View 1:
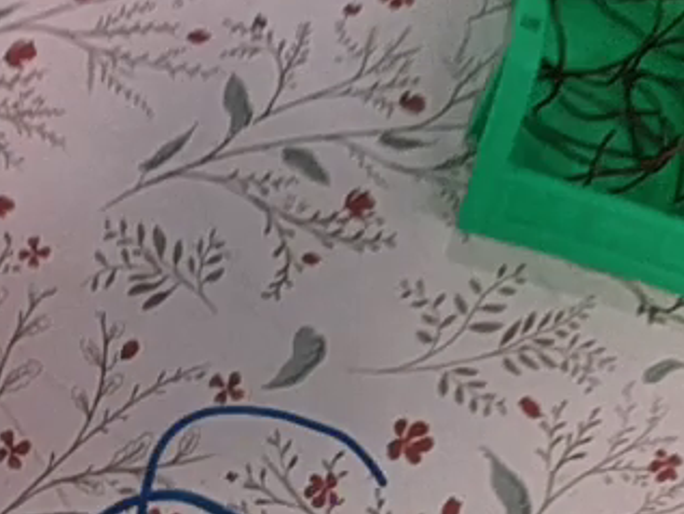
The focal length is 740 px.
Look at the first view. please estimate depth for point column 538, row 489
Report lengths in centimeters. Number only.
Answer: 25.5
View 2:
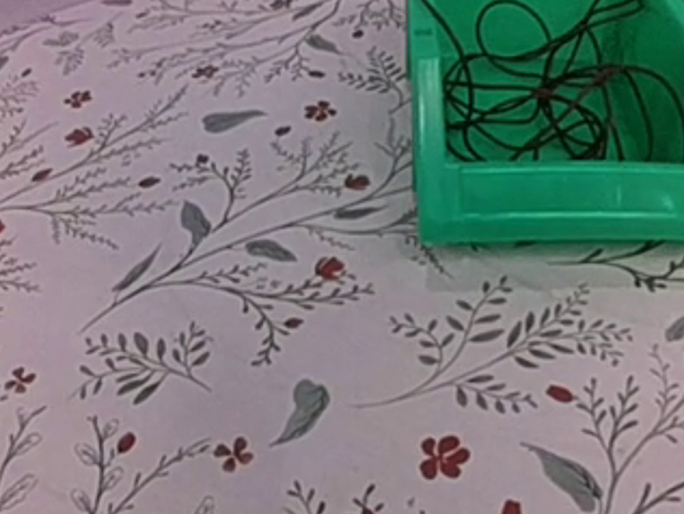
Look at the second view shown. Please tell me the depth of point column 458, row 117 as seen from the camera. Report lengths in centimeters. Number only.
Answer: 34.6
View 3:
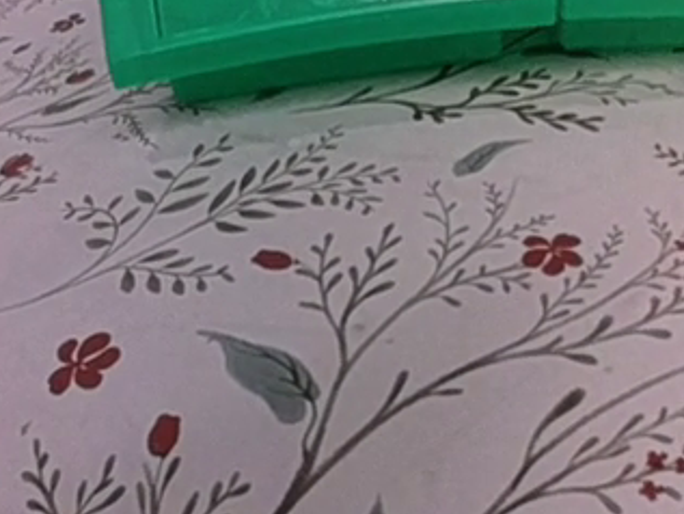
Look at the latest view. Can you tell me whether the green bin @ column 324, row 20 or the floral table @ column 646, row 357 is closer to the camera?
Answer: floral table
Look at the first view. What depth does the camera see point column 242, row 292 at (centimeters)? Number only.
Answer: 27.1
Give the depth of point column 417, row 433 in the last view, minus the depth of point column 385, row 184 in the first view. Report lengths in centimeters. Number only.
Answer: -16.4
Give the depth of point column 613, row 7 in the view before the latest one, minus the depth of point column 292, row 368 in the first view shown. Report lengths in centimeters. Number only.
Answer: 6.2
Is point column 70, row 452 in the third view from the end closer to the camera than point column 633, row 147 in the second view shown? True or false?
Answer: true
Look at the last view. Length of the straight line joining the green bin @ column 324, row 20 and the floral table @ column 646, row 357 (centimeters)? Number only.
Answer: 11.5
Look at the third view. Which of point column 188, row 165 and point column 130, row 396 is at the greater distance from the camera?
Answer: point column 188, row 165
